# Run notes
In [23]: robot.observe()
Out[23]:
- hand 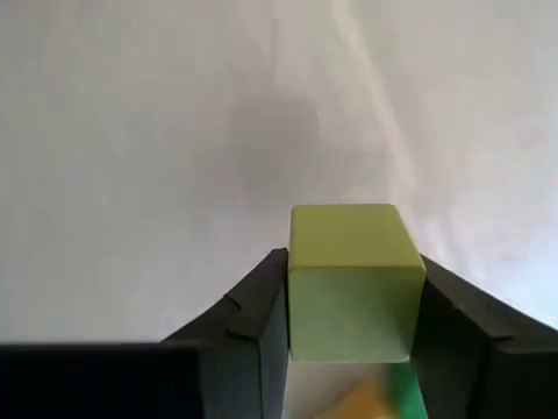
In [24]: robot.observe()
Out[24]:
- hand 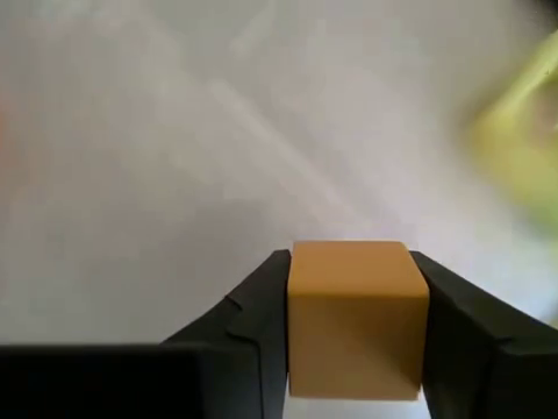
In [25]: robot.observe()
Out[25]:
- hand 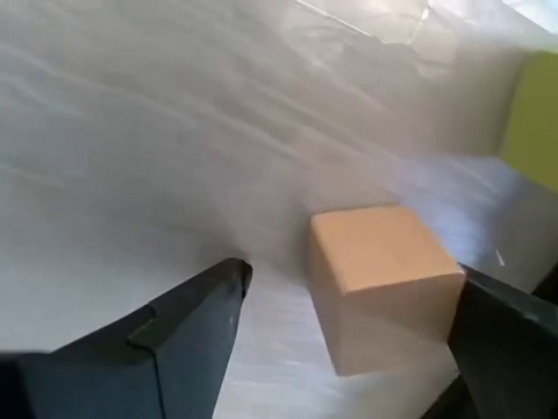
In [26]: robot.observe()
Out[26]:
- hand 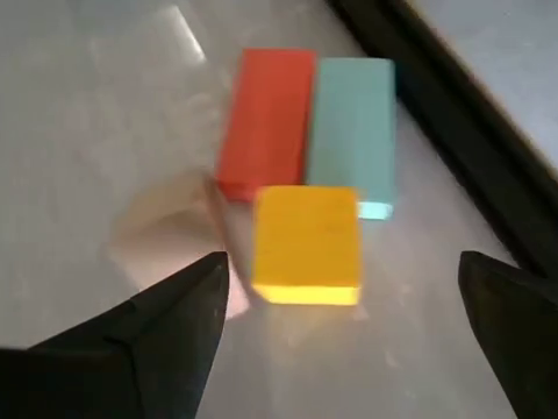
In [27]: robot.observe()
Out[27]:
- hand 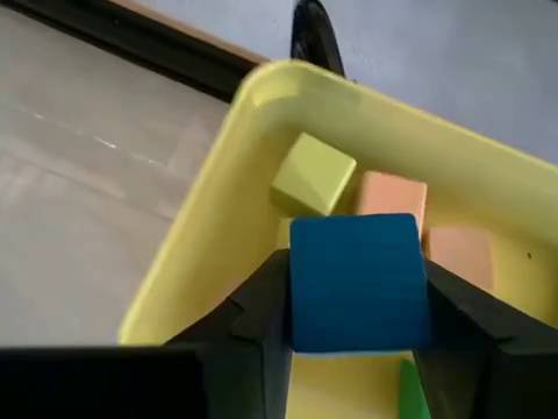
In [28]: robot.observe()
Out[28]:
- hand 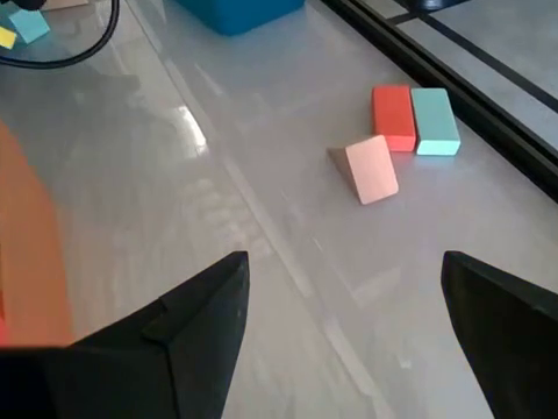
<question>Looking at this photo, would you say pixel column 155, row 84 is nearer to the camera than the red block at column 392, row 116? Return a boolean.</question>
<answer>False</answer>
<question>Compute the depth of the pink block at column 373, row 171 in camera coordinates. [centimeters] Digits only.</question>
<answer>25.3</answer>
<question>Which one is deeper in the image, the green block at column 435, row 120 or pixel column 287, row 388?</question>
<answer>green block at column 435, row 120</answer>
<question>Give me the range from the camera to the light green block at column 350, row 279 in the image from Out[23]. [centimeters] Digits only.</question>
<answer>8.1</answer>
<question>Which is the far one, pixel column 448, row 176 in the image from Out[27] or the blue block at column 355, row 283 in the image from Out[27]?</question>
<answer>pixel column 448, row 176 in the image from Out[27]</answer>
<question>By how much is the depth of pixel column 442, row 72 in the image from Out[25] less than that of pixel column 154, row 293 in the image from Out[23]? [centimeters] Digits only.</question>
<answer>11.4</answer>
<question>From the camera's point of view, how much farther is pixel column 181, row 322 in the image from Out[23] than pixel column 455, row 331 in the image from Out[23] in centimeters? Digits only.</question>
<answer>13.7</answer>
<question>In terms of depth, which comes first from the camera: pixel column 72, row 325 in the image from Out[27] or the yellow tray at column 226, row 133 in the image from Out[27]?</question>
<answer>yellow tray at column 226, row 133 in the image from Out[27]</answer>
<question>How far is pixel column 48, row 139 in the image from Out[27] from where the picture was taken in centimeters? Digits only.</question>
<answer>20.4</answer>
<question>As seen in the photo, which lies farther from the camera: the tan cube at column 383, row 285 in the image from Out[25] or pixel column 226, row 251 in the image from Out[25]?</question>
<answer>pixel column 226, row 251 in the image from Out[25]</answer>
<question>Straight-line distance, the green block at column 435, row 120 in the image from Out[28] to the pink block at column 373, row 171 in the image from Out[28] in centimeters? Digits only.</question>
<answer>7.1</answer>
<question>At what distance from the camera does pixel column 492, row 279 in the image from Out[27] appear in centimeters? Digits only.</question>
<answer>15.4</answer>
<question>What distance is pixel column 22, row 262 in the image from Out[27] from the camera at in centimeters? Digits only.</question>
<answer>18.9</answer>
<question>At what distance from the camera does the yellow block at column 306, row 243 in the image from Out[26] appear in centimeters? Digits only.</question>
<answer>10.3</answer>
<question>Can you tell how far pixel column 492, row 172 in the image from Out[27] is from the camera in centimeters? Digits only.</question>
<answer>14.6</answer>
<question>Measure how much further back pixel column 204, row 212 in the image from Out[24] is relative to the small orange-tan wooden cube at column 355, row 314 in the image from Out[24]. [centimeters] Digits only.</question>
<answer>15.1</answer>
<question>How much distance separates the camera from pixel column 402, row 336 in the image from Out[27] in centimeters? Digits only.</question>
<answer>7.6</answer>
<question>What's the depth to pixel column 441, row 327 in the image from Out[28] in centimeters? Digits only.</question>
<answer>20.2</answer>
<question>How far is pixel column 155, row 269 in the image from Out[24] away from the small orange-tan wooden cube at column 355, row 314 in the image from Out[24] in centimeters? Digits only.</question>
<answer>17.3</answer>
